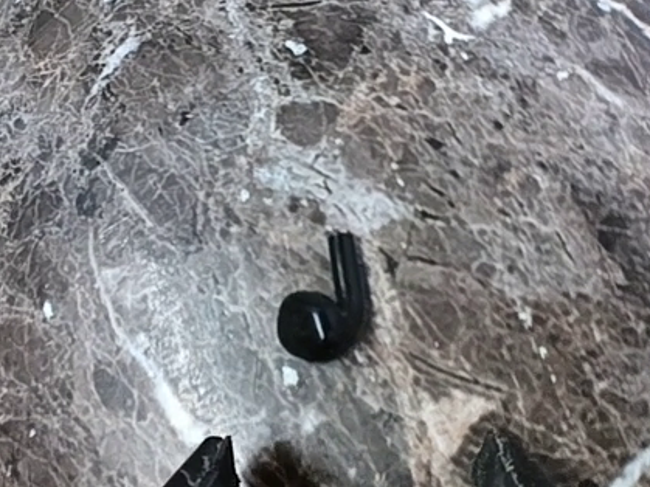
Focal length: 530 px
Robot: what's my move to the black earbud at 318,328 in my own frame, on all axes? left 0.3 in, up 0.7 in, forward 0.9 in
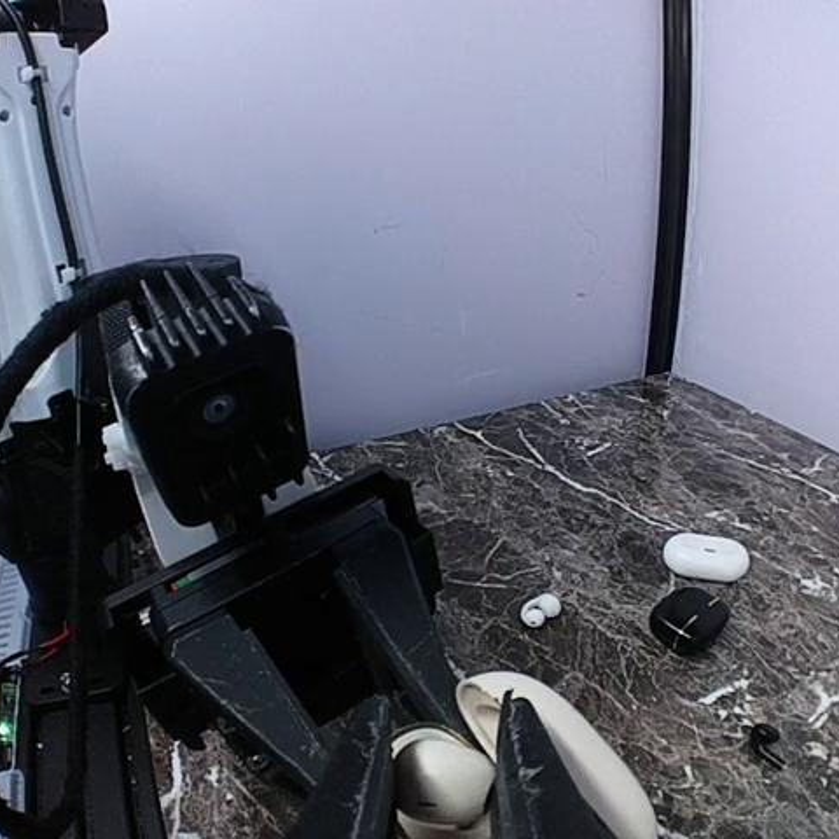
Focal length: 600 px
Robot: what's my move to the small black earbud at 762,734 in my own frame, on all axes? right 7.0 in, down 7.3 in, forward 4.1 in
